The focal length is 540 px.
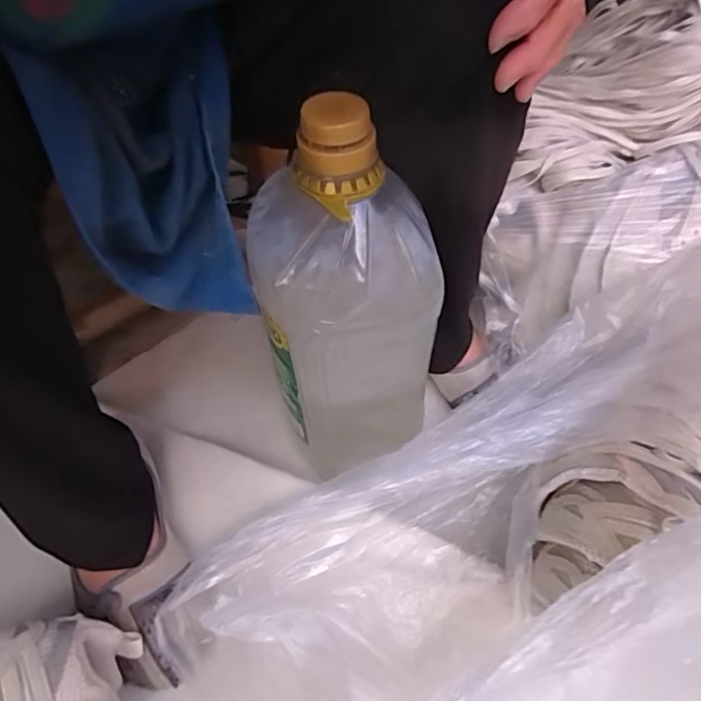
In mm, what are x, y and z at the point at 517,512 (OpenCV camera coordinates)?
(135, 130, 432)

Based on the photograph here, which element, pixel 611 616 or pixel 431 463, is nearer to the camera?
pixel 611 616

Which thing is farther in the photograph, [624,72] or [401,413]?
[624,72]

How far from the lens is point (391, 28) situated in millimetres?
281

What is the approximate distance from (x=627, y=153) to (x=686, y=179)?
0.273ft

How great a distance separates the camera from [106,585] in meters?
0.411

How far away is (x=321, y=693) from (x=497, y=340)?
0.357 metres

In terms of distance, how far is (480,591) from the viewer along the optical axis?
0.409m

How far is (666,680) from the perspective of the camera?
251 millimetres

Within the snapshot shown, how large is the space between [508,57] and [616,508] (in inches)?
11.61

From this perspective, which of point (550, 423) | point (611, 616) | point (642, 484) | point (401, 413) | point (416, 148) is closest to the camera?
point (611, 616)

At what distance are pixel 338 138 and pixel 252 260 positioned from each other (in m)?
0.109

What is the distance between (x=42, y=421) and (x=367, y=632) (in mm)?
262

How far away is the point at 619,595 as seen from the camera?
10.28 inches

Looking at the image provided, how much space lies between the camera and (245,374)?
0.603 meters

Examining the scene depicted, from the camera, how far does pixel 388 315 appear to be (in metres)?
0.339

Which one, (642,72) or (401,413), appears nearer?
(401,413)

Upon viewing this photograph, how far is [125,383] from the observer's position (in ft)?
1.881

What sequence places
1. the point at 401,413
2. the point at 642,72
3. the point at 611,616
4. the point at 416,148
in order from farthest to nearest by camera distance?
the point at 642,72, the point at 401,413, the point at 416,148, the point at 611,616

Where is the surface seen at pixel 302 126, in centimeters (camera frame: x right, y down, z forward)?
(-2.8, -13.1, 31.6)

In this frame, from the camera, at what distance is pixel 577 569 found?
373 mm

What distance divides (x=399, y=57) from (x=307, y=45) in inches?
2.59

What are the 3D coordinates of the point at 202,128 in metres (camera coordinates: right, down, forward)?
(-0.105, -0.157, 0.385)
